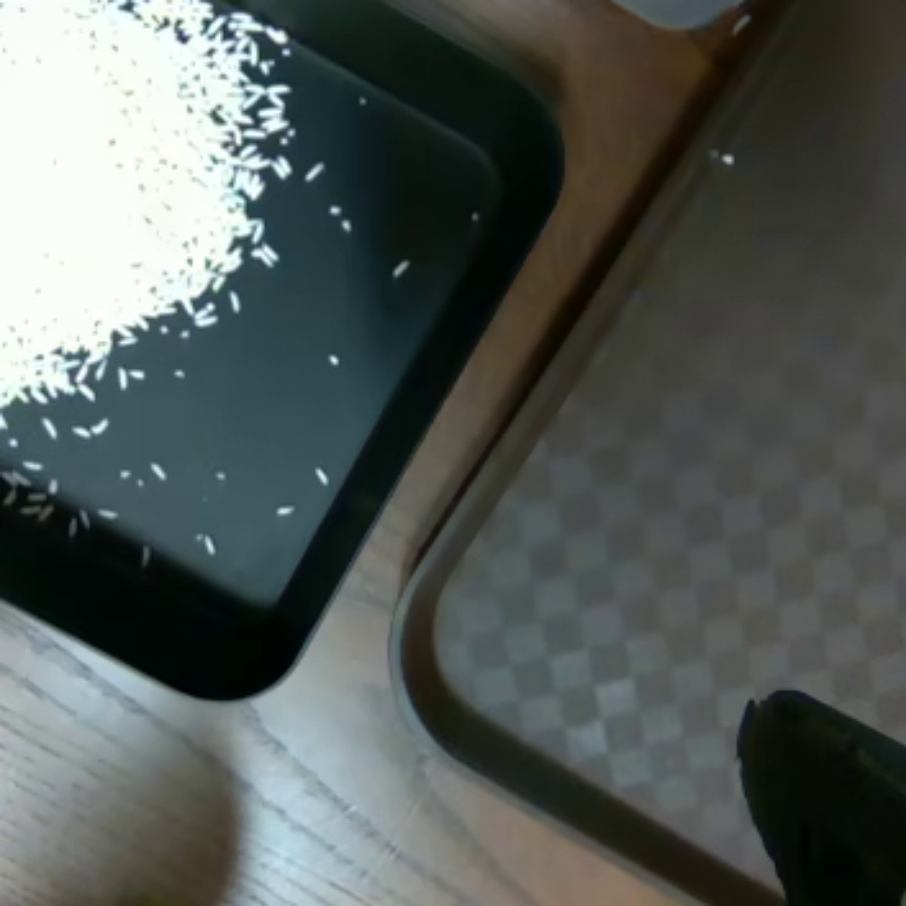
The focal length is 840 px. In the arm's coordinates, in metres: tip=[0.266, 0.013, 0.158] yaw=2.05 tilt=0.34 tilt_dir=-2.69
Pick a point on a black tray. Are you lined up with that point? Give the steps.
Black tray: at (432, 137)
Going straight down, the gripper lands at: (343, 493)
Offset right in the image ~ 0.026 m
Offset up in the image ~ 0.108 m
Image right, in the arm's axes = (cos(yaw), sin(yaw)) = (cos(2.05), sin(2.05)) = (-0.461, 0.887)
Image up, in the arm's axes = (-sin(yaw), cos(yaw)) = (-0.887, -0.461)
Move = offset right * image right + offset up * image up = 0.026 * (-0.461, 0.887) + 0.108 * (-0.887, -0.461) = (-0.108, -0.027) m
Target = tip + move = (0.266, 0.013) + (-0.108, -0.027) = (0.158, -0.014) m
Distance to move = sqrt((-0.108)**2 + (-0.027)**2) = 0.111 m
Lined up (within 0.02 m)? 0.111 >= 0.02, so no
